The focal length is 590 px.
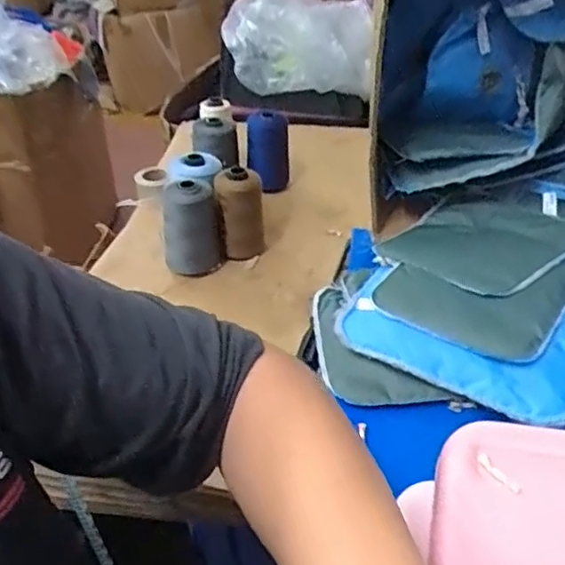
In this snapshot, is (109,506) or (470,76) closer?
(109,506)

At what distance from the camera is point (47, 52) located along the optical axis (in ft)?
4.675

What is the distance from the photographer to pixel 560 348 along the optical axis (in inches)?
22.14

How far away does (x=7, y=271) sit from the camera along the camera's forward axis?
0.886ft

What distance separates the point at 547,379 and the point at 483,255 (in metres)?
0.195

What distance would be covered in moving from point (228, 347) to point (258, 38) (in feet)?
3.070

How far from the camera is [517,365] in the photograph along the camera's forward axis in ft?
1.775

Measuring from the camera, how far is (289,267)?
0.736 m

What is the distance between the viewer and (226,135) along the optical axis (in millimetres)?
863

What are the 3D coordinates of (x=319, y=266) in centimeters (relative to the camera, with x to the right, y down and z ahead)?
(4.7, -2.1, 76.1)

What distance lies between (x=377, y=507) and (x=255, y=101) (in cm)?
95.0

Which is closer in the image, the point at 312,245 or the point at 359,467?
the point at 359,467

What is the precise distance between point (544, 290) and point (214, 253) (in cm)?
38.1

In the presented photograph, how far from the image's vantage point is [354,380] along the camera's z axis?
574 mm

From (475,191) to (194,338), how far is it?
0.569 meters

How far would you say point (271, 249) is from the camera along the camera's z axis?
2.621 feet

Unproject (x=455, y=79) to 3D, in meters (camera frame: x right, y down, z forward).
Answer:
(0.230, -0.270, 0.790)

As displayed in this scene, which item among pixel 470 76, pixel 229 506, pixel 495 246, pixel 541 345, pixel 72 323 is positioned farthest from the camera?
pixel 470 76

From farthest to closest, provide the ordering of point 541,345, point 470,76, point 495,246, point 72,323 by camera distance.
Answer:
point 470,76 → point 495,246 → point 541,345 → point 72,323

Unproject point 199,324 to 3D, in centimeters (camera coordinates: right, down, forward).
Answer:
(-4.8, 2.5, 34.6)

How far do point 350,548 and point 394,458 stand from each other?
0.284 meters

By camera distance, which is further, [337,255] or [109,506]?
[337,255]

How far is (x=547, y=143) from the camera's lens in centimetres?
80.1
